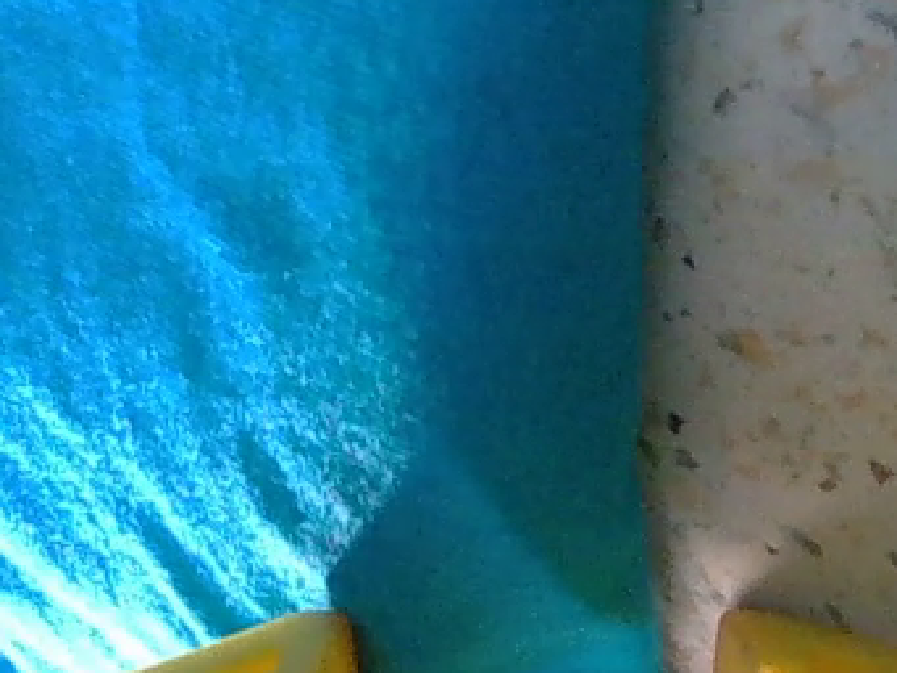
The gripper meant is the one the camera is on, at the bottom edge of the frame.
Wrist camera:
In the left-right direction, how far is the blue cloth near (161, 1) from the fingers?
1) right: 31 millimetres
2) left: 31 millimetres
2) left: 31 millimetres
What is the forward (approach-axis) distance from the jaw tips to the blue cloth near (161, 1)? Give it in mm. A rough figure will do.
17 millimetres
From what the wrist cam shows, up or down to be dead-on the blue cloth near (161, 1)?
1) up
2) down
1) up
